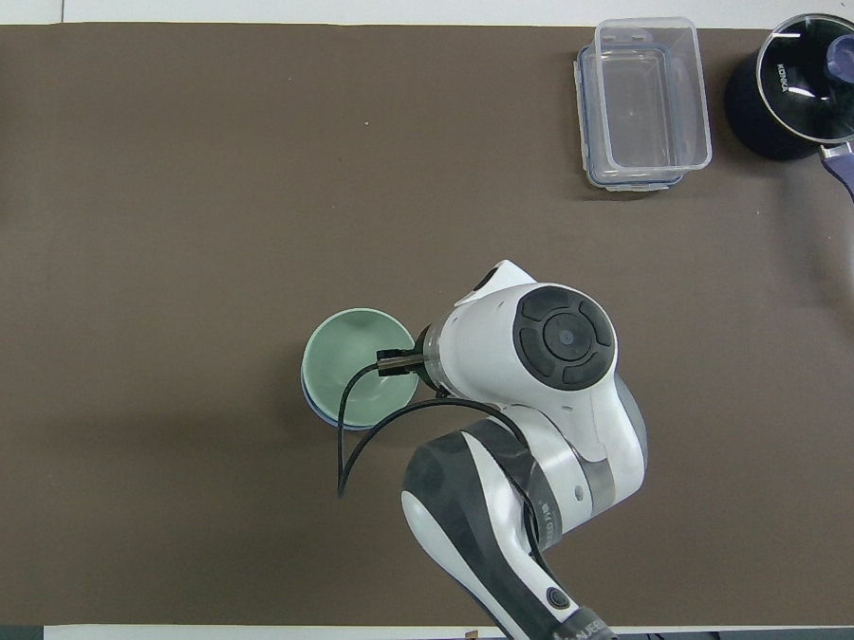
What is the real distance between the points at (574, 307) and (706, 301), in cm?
53.9
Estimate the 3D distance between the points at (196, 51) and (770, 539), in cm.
98.3
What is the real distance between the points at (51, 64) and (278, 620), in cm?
79.4
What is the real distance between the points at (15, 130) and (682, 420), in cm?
96.6
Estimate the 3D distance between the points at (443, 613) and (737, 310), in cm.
54.6
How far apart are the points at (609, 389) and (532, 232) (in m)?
0.476
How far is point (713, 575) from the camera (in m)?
0.815
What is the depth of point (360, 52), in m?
0.894
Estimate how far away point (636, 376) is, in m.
0.845
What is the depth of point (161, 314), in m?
0.854
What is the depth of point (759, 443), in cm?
84.1
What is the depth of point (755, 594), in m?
0.813
